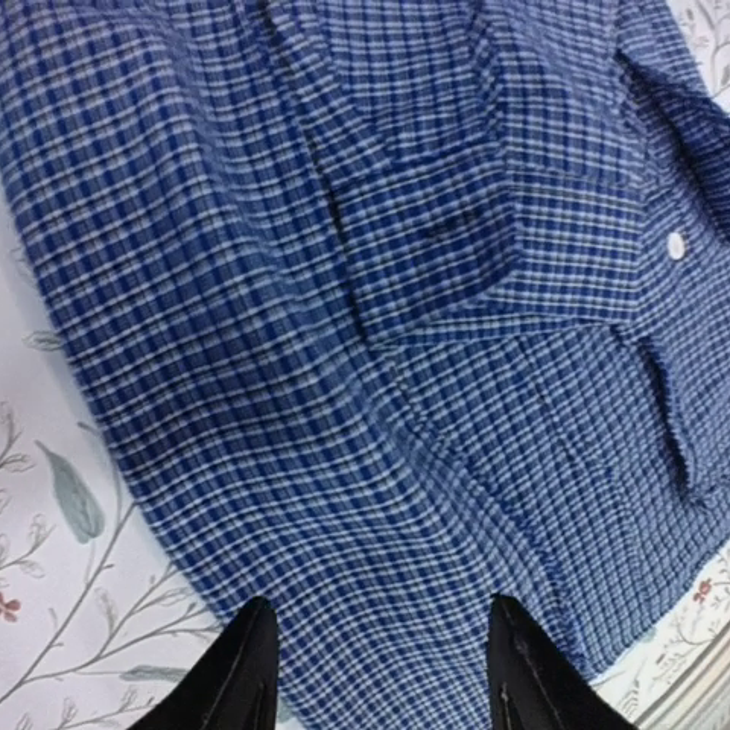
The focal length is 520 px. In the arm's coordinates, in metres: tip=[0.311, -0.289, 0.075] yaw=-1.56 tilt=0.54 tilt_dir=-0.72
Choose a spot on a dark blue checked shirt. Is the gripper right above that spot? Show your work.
Dark blue checked shirt: pixel (405, 274)
Going straight down, the gripper lands at: (306, 516)
Error right in the picture ≈ 0.033 m
Error up in the picture ≈ 0.075 m
Picture right, in the arm's axes = (cos(yaw), sin(yaw)) = (cos(-1.56), sin(-1.56)) = (0.011, -1.000)
Picture up, in the arm's axes = (-sin(yaw), cos(yaw)) = (1.000, 0.011)
Move = error right · picture right + error up · picture up = 0.033 · (0.011, -1.000) + 0.075 · (1.000, 0.011) = (0.075, -0.032) m
Target = tip + move = (0.311, -0.289) + (0.075, -0.032) = (0.386, -0.321) m
Distance to move = √(0.075² + (-0.032)²) = 0.082 m
Lined up (within 0.02 m)? 0.082 ≥ 0.02, so no
